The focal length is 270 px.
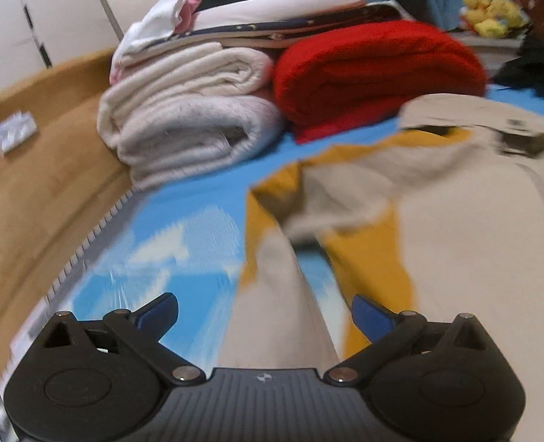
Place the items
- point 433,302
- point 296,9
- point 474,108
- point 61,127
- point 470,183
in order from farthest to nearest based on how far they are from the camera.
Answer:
point 61,127 → point 296,9 → point 474,108 → point 470,183 → point 433,302

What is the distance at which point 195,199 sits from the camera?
0.608 m

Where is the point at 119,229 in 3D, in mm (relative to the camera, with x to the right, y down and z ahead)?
(-434, 20, 674)

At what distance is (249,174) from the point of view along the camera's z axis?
0.604 metres

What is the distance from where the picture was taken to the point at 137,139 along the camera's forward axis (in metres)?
0.706

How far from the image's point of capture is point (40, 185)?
1.844 feet

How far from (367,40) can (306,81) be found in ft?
0.554

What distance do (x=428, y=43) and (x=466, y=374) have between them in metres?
0.632

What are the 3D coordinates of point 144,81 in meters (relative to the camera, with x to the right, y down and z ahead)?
(-0.375, -0.418, 0.645)

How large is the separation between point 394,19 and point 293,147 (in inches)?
18.28

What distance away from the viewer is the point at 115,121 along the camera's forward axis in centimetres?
76.1

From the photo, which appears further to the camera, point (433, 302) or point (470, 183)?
point (470, 183)

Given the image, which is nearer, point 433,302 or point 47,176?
point 433,302

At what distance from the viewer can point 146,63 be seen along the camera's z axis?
631 millimetres

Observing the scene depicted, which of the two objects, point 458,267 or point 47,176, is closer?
point 458,267

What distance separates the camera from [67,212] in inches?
25.51

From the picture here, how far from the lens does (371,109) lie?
56.1 centimetres

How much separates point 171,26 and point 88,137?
46.9cm

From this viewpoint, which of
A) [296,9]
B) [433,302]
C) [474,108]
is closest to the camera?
[433,302]

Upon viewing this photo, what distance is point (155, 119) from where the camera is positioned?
654 mm

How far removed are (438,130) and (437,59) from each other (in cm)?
22.9

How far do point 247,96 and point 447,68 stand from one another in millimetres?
501

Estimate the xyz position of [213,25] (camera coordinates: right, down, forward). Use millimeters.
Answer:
(-161, -556, 595)
